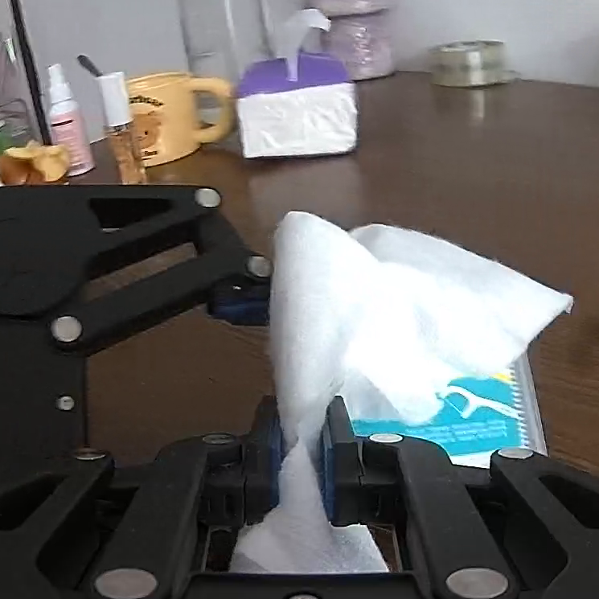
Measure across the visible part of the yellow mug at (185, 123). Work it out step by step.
Actual size ≈ 8.3 cm
Opposite edges: (176, 72), (192, 154)
Apparent size = √((192 - 176)² + (154 - 72)²) = 84 px
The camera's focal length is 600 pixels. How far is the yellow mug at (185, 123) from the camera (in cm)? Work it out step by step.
Depth = focal length × actual size / apparent size = 600 × 8.3 / 84 = 59.3 cm
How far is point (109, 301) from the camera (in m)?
0.155
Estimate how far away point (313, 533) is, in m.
0.105
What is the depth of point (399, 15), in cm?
80.0
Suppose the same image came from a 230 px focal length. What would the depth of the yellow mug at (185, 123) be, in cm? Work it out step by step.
Depth = focal length × actual size / apparent size = 230 × 8.3 / 84 = 22.7 cm
